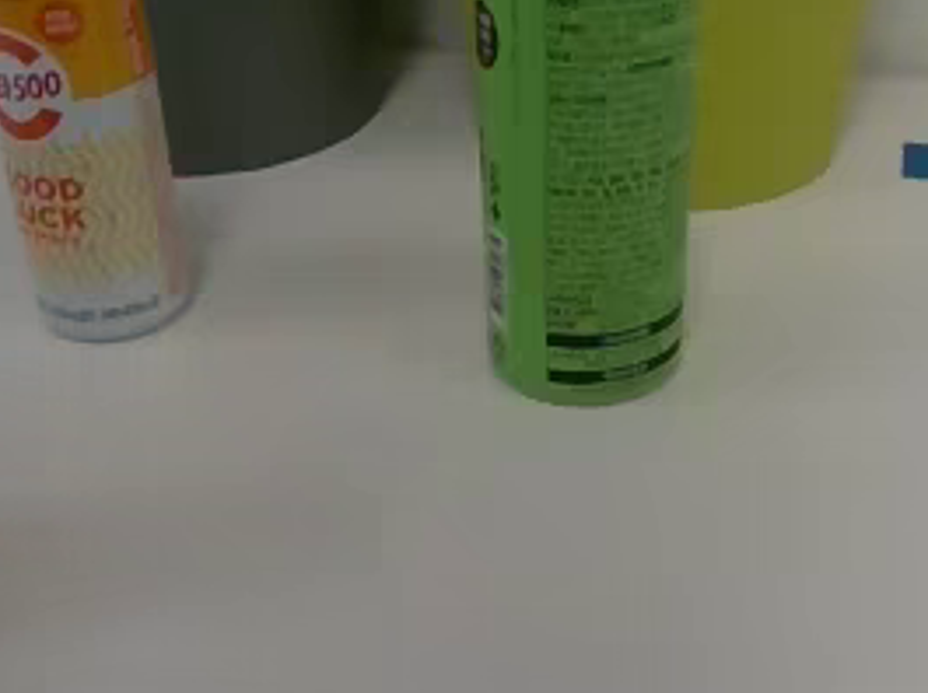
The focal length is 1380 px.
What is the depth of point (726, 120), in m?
0.530
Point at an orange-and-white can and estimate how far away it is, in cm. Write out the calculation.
Position in the image: (57, 19)
Edges: (1, 136), (160, 112)
Size in pixels = sqrt((160 - 1)^2 + (136 - 112)^2) = 161 px
Actual size ≈ 4.9 cm
Distance from the camera = focal length * actual size / size in pixels = 1380 * 4.9 / 161 = 42.0 cm
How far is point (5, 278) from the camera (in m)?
0.509
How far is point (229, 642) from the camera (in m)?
0.345
